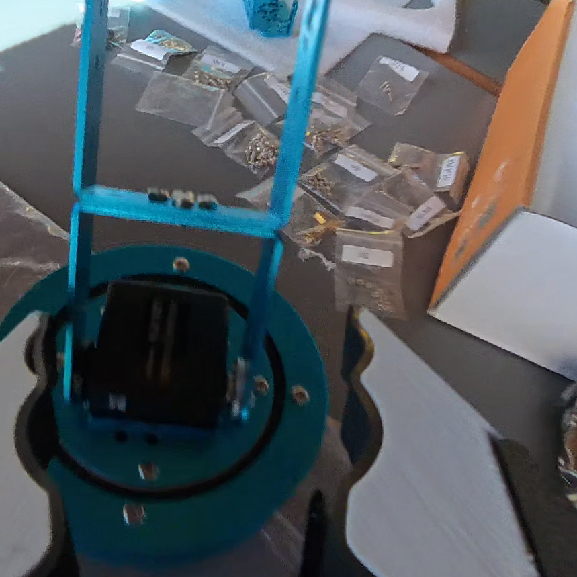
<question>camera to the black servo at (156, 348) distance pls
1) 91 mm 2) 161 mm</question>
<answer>2)</answer>
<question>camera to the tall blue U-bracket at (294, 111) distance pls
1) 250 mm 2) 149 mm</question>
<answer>2)</answer>
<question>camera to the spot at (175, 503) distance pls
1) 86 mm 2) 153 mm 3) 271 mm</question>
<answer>2)</answer>
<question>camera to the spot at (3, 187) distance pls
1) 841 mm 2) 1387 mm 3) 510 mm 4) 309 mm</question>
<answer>4)</answer>
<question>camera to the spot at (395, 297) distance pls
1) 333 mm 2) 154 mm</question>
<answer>1)</answer>
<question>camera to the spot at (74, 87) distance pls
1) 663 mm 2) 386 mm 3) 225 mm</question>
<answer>2)</answer>
